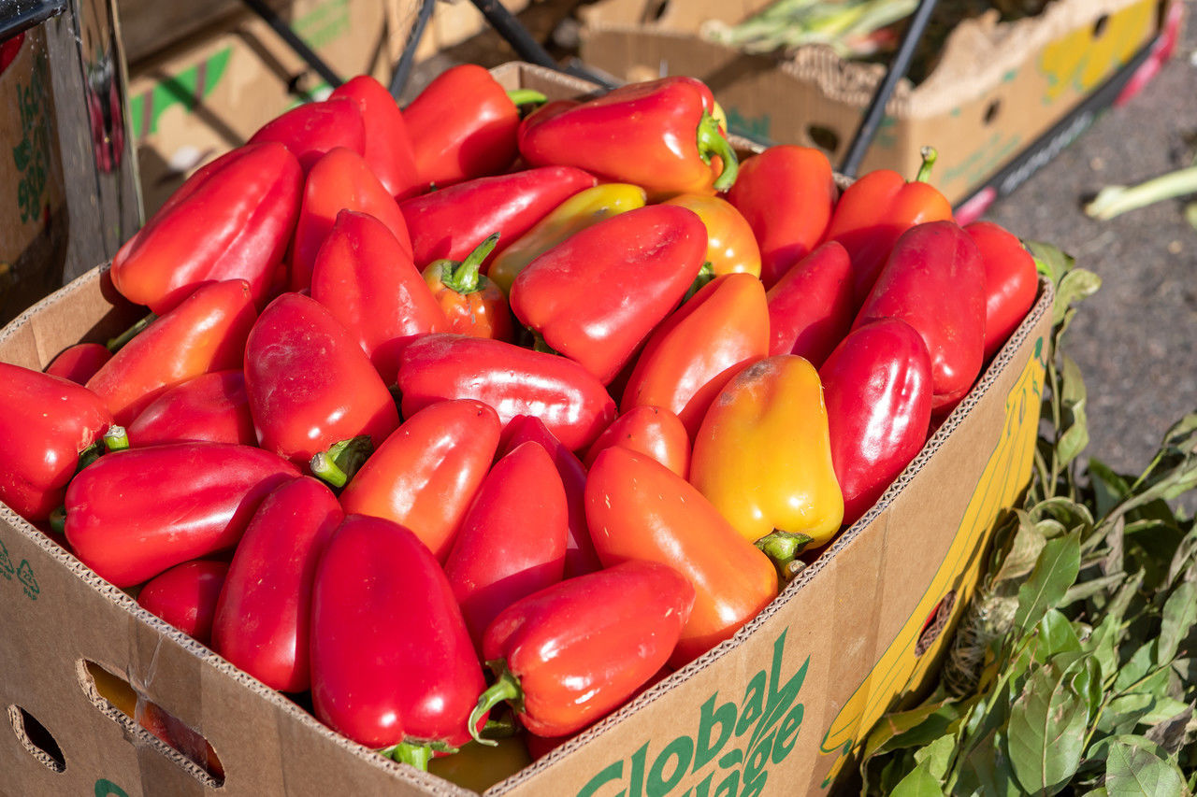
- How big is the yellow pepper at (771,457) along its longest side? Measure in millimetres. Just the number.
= 109
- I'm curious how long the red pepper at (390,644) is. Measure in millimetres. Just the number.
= 115
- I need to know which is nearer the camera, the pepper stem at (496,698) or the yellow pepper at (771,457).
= pepper stem
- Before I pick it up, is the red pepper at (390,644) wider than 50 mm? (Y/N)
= Y
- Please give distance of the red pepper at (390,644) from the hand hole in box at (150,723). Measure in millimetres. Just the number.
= 139
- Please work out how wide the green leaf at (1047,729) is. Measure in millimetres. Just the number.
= 40
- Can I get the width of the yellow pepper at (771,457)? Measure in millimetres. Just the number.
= 72
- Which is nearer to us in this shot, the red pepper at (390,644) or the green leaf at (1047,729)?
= red pepper
